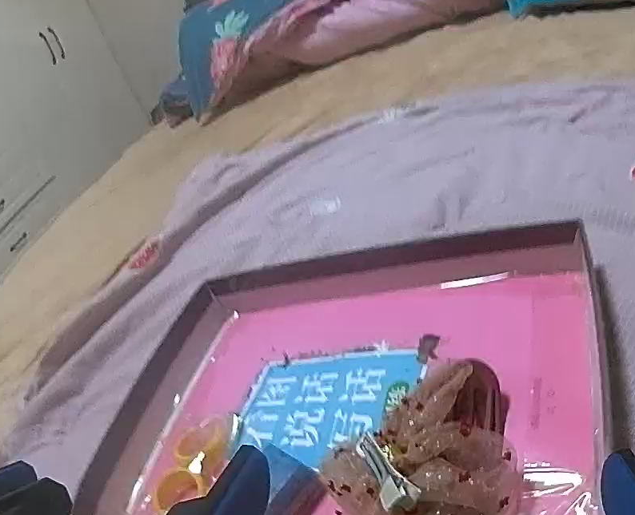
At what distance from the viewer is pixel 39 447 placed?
0.423 m

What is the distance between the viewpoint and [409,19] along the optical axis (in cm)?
113.5

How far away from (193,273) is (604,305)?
1.261 ft

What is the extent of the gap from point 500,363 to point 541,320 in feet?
0.130

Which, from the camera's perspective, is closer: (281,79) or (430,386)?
(430,386)

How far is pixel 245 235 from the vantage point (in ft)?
1.705

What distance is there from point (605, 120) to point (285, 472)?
0.432m

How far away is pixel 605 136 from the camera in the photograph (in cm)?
39.2

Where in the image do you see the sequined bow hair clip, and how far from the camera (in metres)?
(418, 482), 0.177 metres

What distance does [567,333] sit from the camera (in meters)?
0.247

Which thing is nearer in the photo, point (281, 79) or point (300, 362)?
point (300, 362)

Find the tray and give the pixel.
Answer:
(600, 441)

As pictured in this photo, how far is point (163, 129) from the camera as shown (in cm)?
167.8

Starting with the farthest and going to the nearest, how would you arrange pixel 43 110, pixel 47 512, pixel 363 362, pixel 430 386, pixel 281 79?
1. pixel 43 110
2. pixel 281 79
3. pixel 363 362
4. pixel 430 386
5. pixel 47 512

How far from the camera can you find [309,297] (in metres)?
0.382

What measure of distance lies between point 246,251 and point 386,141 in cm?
21.1

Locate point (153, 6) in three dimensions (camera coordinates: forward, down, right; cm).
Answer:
(237.3, -138.8, -97.1)

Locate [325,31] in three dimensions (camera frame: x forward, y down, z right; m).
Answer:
(1.181, -0.584, -0.006)

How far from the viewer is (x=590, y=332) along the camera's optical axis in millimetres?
232
